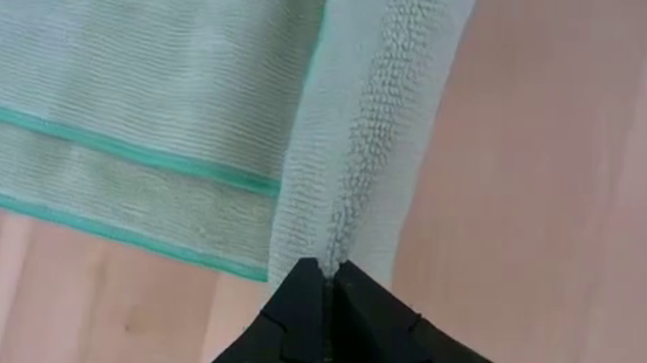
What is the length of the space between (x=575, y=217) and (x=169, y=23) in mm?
174

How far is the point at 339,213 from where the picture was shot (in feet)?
0.36

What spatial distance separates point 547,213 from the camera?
17.3 centimetres

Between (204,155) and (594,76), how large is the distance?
0.15 metres

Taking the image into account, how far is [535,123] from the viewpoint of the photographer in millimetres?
175

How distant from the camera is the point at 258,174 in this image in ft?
0.56

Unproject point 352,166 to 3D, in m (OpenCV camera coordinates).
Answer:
(0.007, -0.004, 0.111)

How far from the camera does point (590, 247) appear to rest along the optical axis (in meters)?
0.17

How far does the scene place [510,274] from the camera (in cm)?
17.2

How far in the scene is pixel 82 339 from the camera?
16.8cm

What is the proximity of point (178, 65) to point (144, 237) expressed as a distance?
7.0cm

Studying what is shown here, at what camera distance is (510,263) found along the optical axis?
0.564ft

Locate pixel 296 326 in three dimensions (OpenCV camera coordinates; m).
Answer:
(-0.004, 0.023, 0.069)

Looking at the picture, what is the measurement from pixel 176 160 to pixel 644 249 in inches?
7.12

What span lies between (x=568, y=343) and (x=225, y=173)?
5.71 inches

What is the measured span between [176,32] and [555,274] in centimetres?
17.4

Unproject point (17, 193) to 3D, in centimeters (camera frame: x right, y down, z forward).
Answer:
(-12.6, 0.5, 17.2)

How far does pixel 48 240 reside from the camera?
0.560 feet
